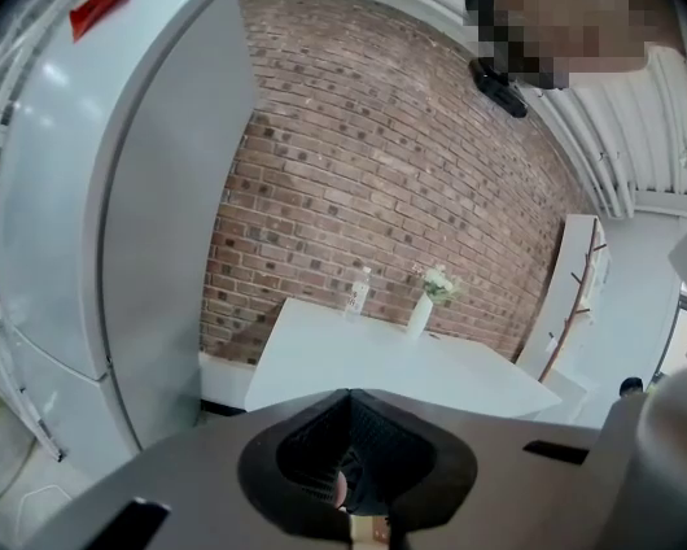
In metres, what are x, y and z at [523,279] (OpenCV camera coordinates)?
(1.240, 0.003, 1.071)

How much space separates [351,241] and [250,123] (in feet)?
2.124

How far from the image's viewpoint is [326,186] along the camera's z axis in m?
0.757

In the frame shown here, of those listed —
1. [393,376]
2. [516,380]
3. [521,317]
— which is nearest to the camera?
[393,376]

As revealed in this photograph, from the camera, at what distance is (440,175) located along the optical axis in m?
0.834

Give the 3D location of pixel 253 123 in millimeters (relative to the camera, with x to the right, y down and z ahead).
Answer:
(-358, -617, 654)

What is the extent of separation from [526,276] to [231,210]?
1785mm

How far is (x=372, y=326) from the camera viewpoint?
79.4 cm

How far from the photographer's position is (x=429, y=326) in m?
0.975

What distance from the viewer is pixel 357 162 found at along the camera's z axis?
0.760 meters

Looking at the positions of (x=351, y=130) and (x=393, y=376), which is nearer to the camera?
(x=393, y=376)

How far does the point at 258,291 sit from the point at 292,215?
0.340m

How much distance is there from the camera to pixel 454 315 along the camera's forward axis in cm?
99.7

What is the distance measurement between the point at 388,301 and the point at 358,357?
1.433ft

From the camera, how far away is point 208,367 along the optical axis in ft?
2.456

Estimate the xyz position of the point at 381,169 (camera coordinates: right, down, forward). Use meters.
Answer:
(0.161, -0.454, 0.784)

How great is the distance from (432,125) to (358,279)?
0.830 meters

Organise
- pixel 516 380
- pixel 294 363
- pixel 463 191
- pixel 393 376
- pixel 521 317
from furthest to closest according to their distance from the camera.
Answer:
pixel 521 317
pixel 463 191
pixel 516 380
pixel 393 376
pixel 294 363

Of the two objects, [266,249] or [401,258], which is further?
[401,258]

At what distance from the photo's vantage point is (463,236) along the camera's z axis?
91.5cm

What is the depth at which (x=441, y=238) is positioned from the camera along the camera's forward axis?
0.893 metres

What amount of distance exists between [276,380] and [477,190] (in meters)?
1.198

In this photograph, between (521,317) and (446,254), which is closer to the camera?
(446,254)
